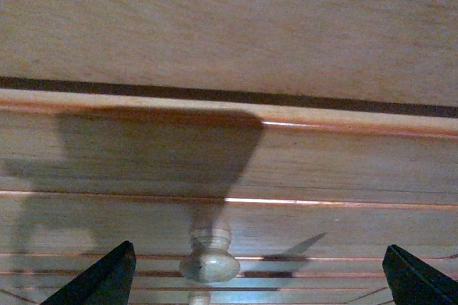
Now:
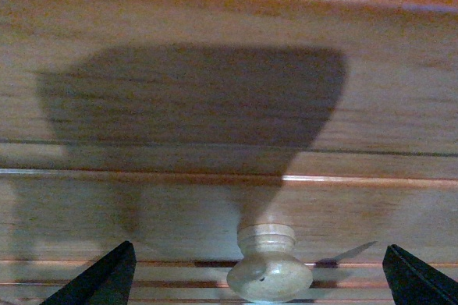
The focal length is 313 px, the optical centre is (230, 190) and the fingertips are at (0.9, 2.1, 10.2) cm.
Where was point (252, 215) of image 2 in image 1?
[195, 223]
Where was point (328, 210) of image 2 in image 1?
[247, 220]
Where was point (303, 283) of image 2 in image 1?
[230, 270]
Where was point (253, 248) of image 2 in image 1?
[198, 245]
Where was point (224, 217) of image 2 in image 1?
[178, 223]
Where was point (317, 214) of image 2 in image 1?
[242, 222]
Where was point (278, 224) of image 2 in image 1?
[216, 228]
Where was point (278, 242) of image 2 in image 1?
[215, 241]
